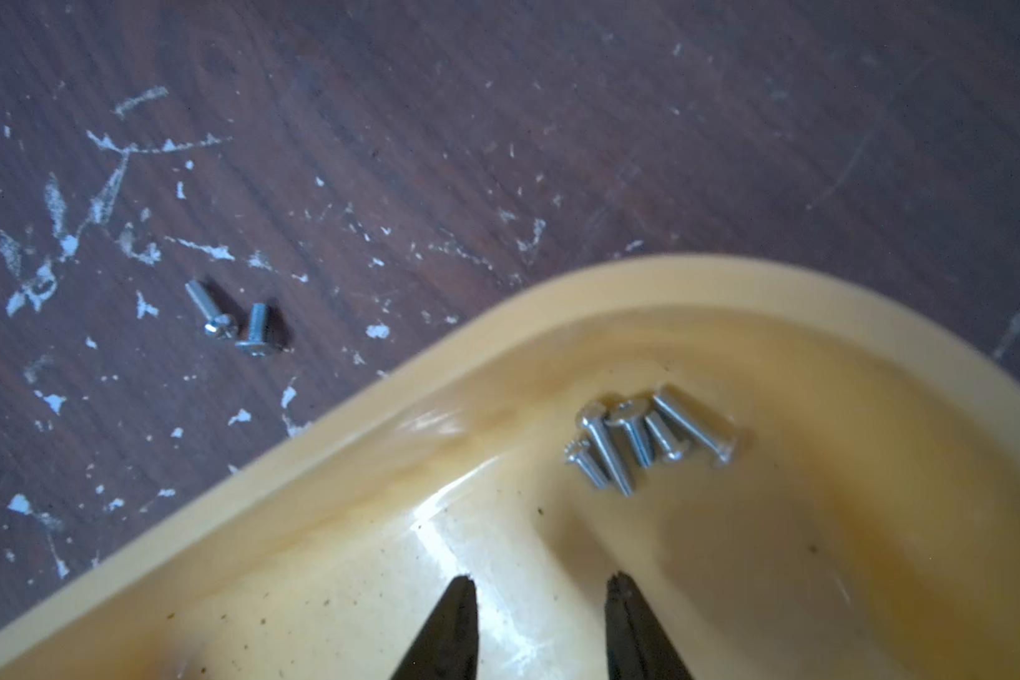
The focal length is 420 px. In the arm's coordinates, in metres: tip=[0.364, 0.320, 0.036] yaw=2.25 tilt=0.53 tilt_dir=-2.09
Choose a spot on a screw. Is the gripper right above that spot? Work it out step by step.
Screw: at (590, 419)
Going straight down, the gripper lands at: (554, 562)
Error right in the image ≈ 0.011 m
Error up in the image ≈ 0.039 m
Image right, in the arm's axes = (cos(yaw), sin(yaw)) = (cos(2.25), sin(2.25)) = (-0.628, 0.778)
Image up, in the arm's axes = (-sin(yaw), cos(yaw)) = (-0.778, -0.628)
Move = error right × image right + error up × image up = 0.011 × (-0.628, 0.778) + 0.039 × (-0.778, -0.628) = (-0.037, -0.016) m
Target = tip + move = (0.364, 0.320) + (-0.037, -0.016) = (0.327, 0.304) m
Distance to move = √((-0.037)² + (-0.016)²) = 0.040 m
Lined up (within 0.02 m)? 0.040 ≥ 0.02, so no
